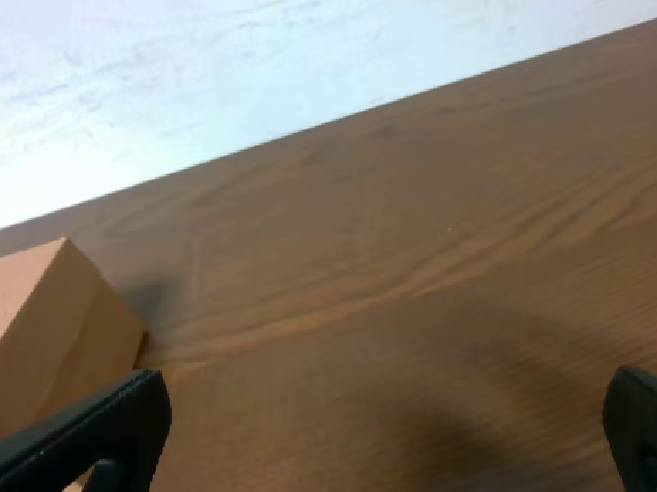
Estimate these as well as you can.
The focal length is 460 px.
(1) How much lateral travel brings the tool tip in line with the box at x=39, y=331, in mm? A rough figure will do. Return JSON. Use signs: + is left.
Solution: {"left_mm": 201}
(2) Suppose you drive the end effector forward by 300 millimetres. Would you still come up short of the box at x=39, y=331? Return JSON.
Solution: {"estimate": false}
